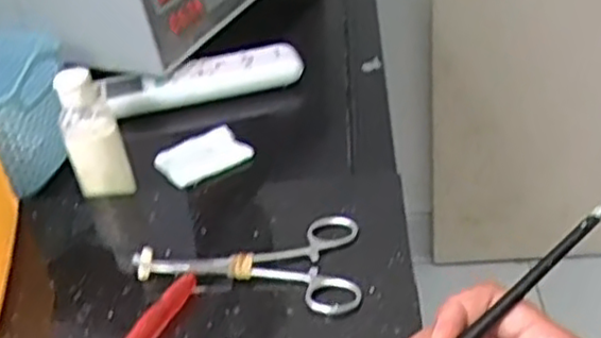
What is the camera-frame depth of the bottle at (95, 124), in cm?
47.0
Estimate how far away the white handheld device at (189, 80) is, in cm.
60.7
